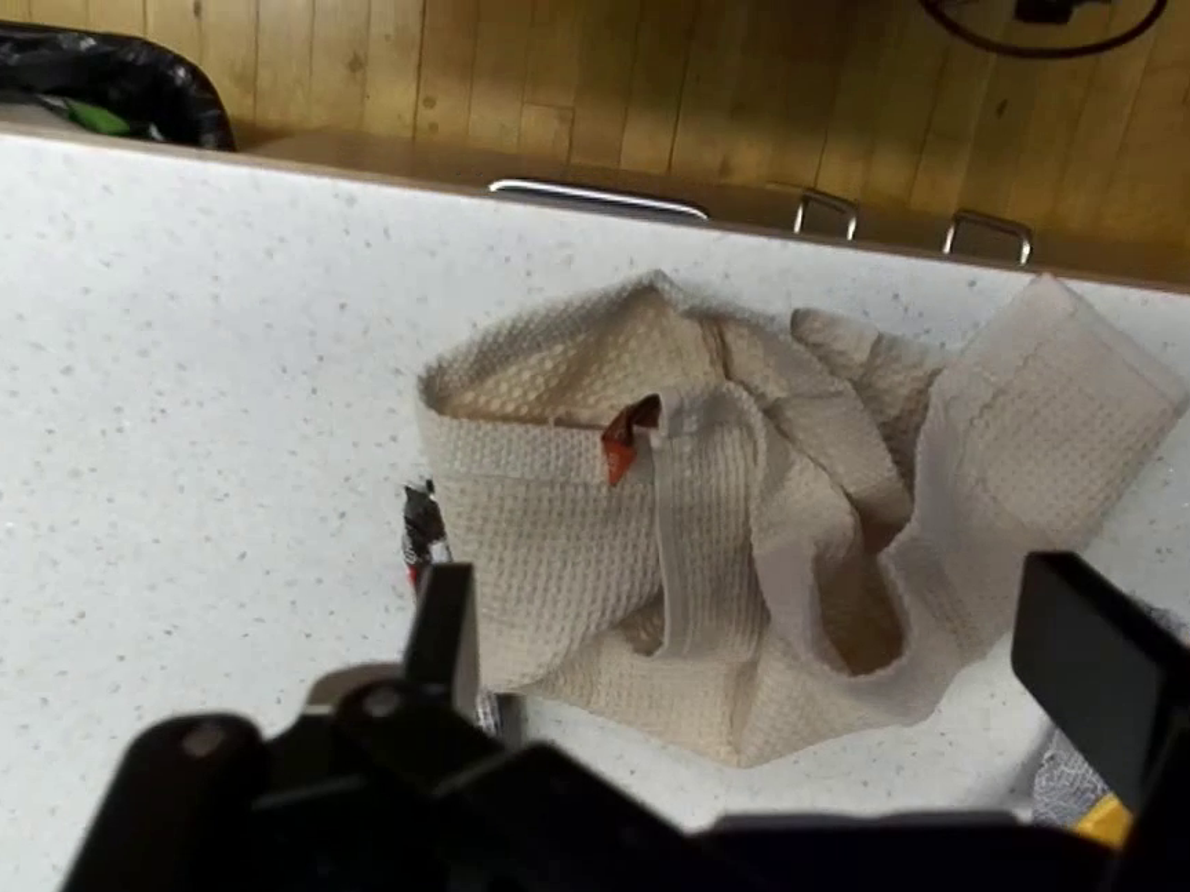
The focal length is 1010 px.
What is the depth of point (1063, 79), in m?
1.132
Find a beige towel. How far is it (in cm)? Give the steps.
Location: (748, 601)
Endpoints: (444, 517), (1096, 523)
Apparent span = √((1096 − 444)² + (523 − 517)²) = 652 px
Actual span ≈ 22.8 cm
Depth = focal length × actual span / apparent span = 1010 × 22.8 / 652 = 35.3 cm
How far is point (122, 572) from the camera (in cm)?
36.4
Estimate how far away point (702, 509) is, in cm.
34.2
